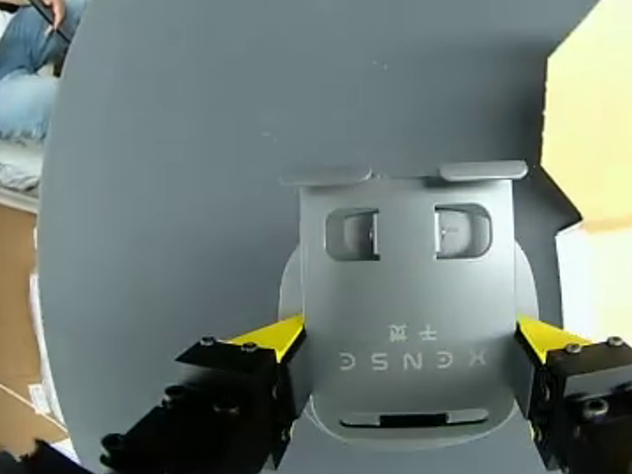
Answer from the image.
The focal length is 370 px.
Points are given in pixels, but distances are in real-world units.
The direct distance between point (125, 97) and point (536, 229) works out to 37.7 cm.
The depth of point (604, 73) is 13.2 cm.
Ranking point (536, 229) and point (250, 353) by depth, the farther comes out as point (536, 229).
Of point (456, 127) and point (125, 97), the one with the larger depth is point (125, 97).
Along the camera's viewing axis, point (136, 335) is 28.7 cm out.
The vector from point (604, 73) to point (250, 353) has a length of 19.8 cm.
Relative to the camera, point (210, 170) sits at a depth of 28.3 cm.
